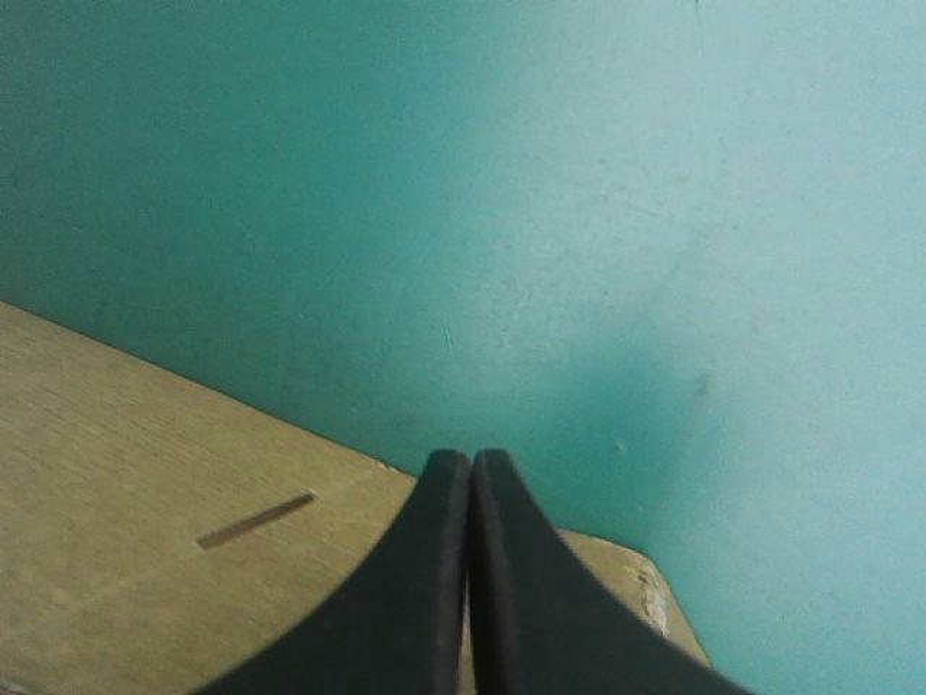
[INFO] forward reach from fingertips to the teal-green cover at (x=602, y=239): 16.1 cm
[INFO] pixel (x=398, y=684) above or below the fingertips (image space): below
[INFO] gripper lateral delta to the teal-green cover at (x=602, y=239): 5.2 cm right
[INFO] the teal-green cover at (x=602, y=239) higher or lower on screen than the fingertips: higher
